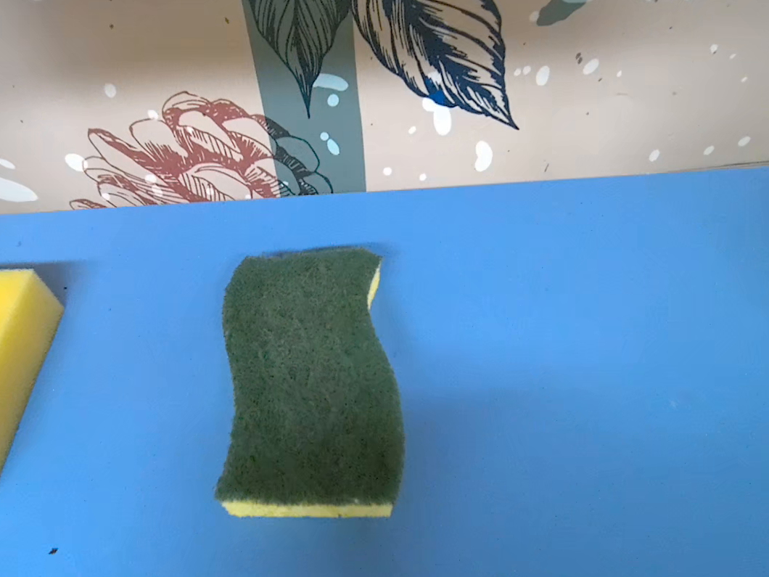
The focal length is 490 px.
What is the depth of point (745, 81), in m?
0.42
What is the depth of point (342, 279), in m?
0.22
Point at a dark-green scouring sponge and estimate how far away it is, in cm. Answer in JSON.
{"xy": [313, 461], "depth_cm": 18.2}
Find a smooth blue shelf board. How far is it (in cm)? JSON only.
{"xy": [685, 440], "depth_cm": 18.8}
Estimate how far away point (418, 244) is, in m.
0.26
